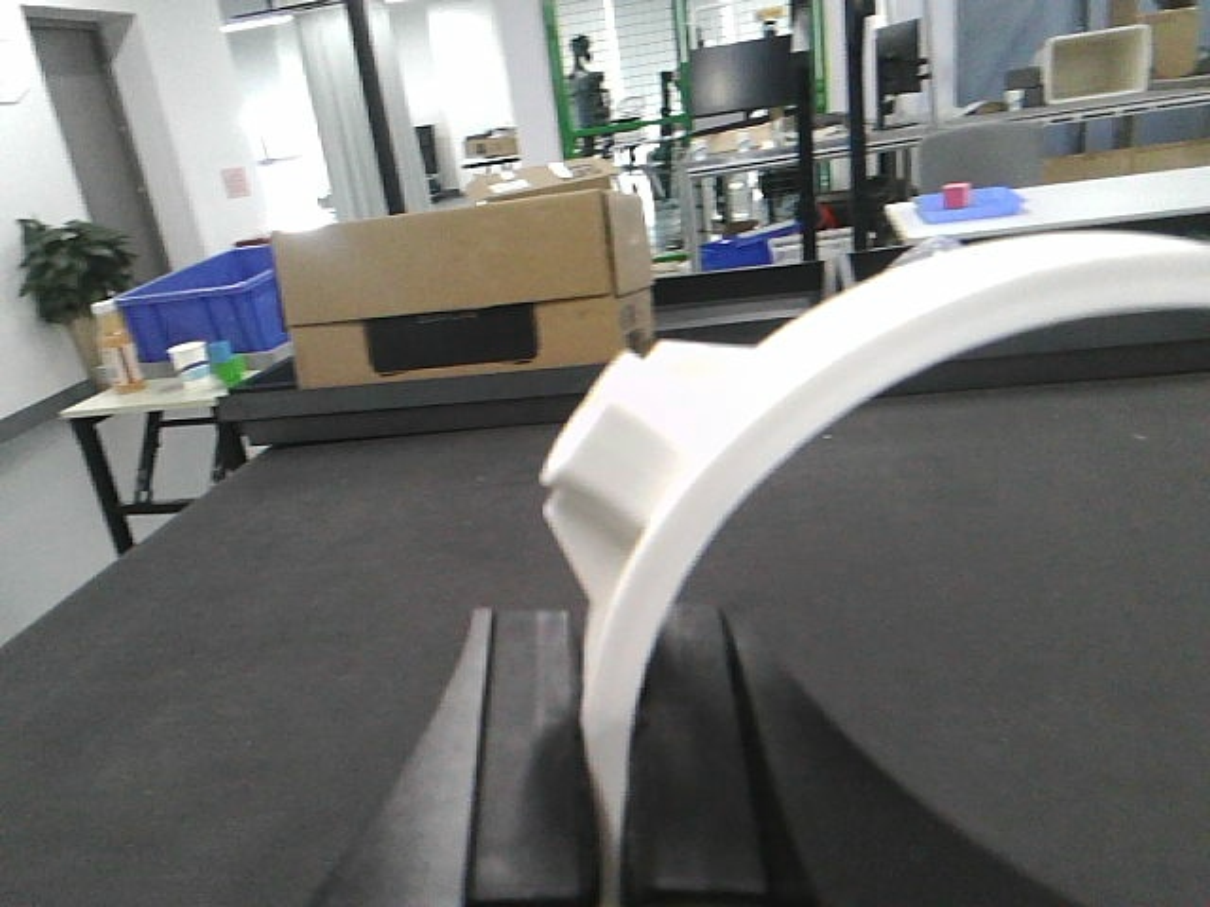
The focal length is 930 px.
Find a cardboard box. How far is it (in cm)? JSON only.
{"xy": [532, 282], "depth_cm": 116.5}
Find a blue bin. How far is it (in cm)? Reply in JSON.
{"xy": [224, 297], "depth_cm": 186.0}
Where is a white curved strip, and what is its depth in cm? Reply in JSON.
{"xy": [728, 420], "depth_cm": 8.4}
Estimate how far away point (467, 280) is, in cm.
118.2
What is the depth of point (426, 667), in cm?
72.4
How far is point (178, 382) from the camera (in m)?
1.86
